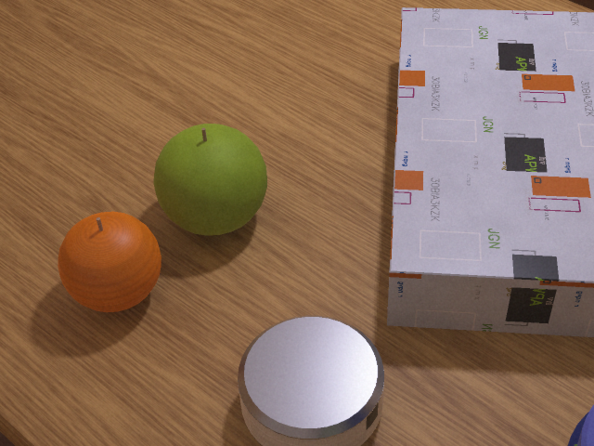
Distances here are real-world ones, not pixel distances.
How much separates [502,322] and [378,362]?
0.095m

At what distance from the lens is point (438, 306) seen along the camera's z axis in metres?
0.594

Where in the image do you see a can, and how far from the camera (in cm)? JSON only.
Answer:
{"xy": [311, 384], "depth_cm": 54.6}

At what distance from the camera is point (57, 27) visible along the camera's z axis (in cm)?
85.3

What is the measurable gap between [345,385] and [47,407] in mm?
185

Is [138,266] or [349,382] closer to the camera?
[349,382]

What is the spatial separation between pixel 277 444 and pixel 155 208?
8.86 inches

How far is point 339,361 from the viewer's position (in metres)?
0.555

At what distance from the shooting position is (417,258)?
58.1cm

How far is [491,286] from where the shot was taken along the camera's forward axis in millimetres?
576

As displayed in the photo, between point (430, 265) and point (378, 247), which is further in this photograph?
point (378, 247)

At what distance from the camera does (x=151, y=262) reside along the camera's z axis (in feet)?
1.989

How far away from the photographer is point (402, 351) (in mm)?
601

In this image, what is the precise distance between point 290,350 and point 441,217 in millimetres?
129

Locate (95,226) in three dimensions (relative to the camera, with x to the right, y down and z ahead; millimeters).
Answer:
(-127, 2, 602)

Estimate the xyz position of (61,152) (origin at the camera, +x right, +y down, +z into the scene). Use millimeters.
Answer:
(-182, -54, 740)

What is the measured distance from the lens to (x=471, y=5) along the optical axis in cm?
85.2

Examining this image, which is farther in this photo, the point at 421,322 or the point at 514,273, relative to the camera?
the point at 421,322
